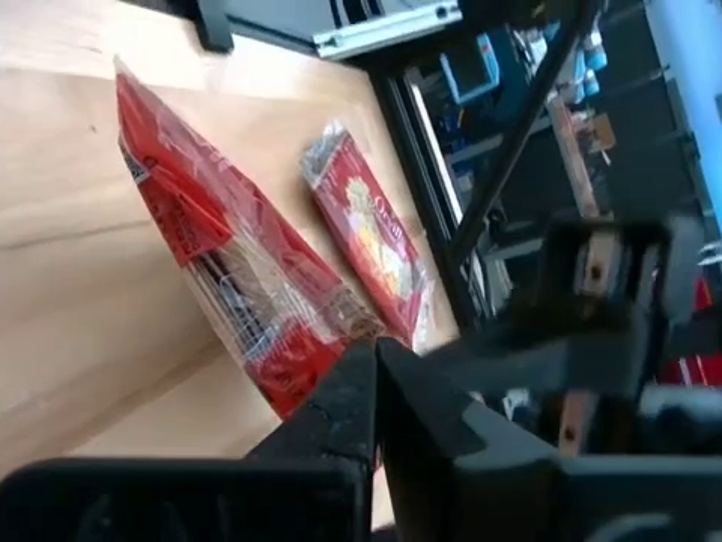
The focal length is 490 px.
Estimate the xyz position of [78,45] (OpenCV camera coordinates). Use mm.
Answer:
(-122, -97, 200)

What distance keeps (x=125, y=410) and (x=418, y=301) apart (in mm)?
280

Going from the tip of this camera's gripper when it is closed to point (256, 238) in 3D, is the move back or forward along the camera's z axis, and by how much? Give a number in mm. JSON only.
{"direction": "forward", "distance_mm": 37}

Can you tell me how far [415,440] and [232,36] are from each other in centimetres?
29.6

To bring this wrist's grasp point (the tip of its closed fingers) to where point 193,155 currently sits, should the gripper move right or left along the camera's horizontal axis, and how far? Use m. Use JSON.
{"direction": "left", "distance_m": 0.053}

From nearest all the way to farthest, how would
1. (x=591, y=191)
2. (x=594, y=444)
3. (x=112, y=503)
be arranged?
(x=112, y=503), (x=594, y=444), (x=591, y=191)

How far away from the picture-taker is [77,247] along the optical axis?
174 millimetres

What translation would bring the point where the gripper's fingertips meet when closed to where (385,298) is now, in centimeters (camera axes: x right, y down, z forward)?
(1.6, 0.2, 25.8)

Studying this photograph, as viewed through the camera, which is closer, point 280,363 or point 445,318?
point 280,363

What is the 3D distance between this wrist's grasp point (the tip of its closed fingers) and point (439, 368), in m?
0.039

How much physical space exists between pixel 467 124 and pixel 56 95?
7.944 feet

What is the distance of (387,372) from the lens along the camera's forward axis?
8.7 centimetres

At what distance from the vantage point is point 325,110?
0.399m

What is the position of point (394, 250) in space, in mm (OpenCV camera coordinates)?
(26, -16, 399)

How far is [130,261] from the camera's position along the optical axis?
7.61 inches

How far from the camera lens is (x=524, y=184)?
2981 millimetres

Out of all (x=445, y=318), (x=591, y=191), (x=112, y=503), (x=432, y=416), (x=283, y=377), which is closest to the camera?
(x=112, y=503)

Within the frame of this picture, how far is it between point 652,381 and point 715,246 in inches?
163.93

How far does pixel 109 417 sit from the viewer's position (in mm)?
167

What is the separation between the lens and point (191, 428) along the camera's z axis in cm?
19.8

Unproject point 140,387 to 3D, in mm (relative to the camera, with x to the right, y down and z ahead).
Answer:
(-86, 45, 182)

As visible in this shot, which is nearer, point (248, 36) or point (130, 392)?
point (130, 392)

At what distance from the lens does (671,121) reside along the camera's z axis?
3304 mm

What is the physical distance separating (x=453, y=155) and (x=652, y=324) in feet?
8.049

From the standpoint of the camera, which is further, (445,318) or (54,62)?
(445,318)

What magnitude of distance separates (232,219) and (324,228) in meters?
0.198

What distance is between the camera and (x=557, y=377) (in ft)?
0.513
